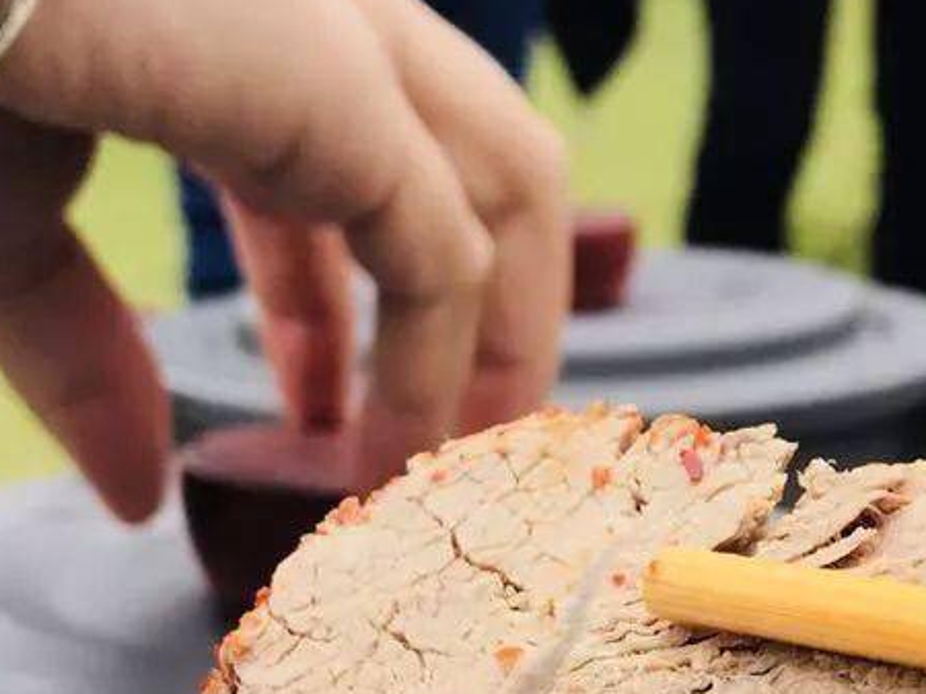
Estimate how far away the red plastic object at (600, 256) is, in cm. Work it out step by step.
Endpoints: (605, 210), (602, 314)
Actual size ≈ 2.0 cm
Apparent size = √((605 − 602)² + (314 − 210)²) = 104 px
Focal length ≈ 2590 px
Distance from the camera = focal length × actual size ÷ apparent size = 2590 × 2.0 ÷ 104 = 49.8 cm
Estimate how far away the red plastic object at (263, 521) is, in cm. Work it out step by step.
Endpoints: (233, 426), (233, 623)
Actual size ≈ 2.6 cm
Apparent size = 623 − 426 = 197 px
Distance from the camera = focal length × actual size ÷ apparent size = 2590 × 2.6 ÷ 197 = 34.2 cm
